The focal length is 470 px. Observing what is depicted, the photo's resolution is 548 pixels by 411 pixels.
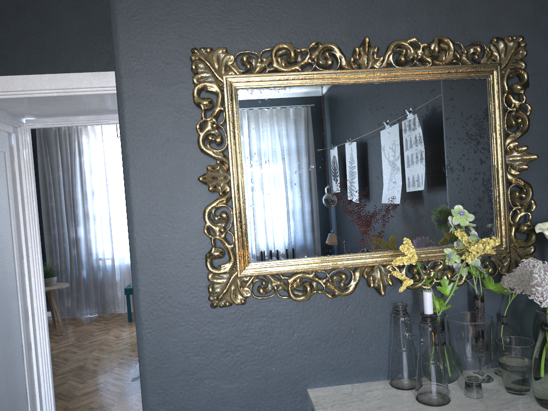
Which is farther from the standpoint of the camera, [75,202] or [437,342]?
[75,202]

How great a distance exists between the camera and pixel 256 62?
1410 millimetres

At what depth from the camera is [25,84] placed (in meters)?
2.41

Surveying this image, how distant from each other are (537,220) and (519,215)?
0.32ft

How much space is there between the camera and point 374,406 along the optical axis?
1330 mm

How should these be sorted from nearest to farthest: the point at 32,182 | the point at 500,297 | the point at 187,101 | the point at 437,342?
1. the point at 437,342
2. the point at 187,101
3. the point at 500,297
4. the point at 32,182

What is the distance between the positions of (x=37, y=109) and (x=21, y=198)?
656mm

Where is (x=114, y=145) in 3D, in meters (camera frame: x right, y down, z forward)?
(-2.32, -0.99, 6.90)

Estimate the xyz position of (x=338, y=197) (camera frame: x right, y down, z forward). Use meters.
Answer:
(0.20, -0.05, 1.45)

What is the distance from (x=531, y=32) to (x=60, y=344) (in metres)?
5.67

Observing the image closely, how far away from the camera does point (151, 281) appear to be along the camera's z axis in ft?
4.66

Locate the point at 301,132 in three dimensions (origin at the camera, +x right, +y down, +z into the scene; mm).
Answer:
(82, -244, 1433)

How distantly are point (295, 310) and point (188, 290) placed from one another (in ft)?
1.10

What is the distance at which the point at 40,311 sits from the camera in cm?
337

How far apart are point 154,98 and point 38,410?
9.44 ft

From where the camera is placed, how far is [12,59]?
2432mm

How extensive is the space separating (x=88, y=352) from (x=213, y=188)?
455 cm

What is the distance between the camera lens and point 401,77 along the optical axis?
1452 millimetres

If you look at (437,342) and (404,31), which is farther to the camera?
(404,31)

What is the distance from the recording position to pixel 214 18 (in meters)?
1.42

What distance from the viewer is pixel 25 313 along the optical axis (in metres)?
3.25

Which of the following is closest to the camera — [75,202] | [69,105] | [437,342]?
[437,342]
